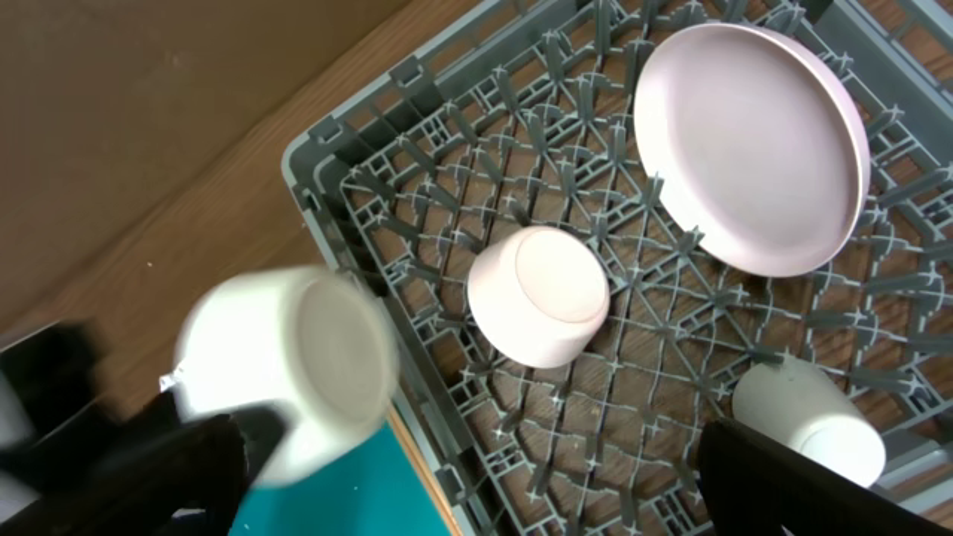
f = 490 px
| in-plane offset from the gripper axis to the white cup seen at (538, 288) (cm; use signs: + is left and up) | [-4.8, -9.6] |
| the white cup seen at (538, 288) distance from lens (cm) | 36.5 |
